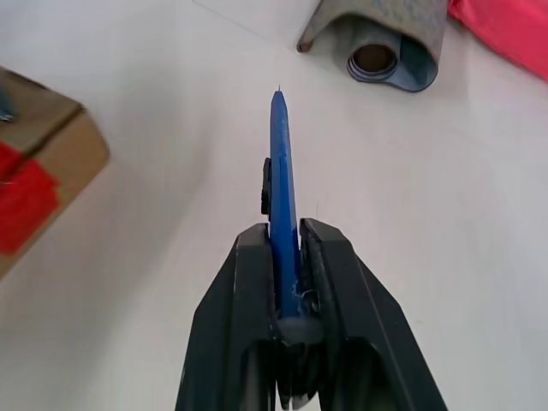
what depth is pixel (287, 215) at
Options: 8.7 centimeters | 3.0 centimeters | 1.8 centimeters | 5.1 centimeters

8.7 centimeters

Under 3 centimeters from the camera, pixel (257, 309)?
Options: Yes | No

No

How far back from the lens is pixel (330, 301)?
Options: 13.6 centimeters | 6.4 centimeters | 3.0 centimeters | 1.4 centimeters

6.4 centimeters

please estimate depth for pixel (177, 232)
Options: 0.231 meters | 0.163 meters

0.231 meters

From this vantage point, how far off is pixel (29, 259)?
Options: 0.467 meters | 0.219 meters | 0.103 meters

0.219 meters

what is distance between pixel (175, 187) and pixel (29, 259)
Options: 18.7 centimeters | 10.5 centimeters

10.5 centimeters

